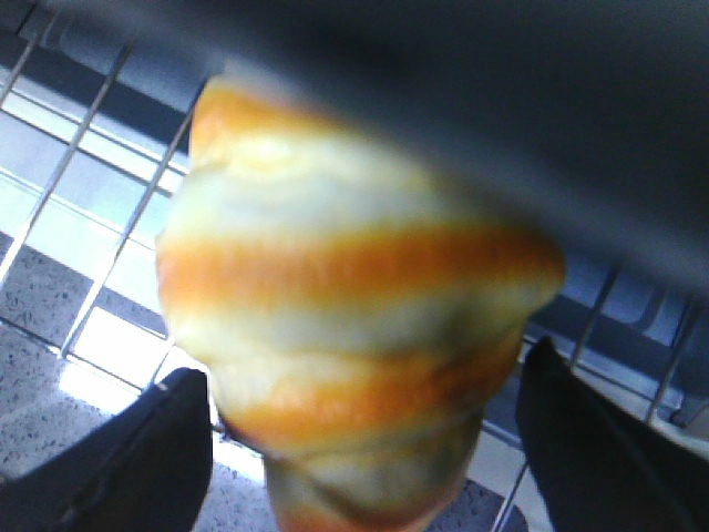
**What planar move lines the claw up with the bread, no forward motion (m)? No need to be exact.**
The move is 0.00 meters left and 0.03 meters up.

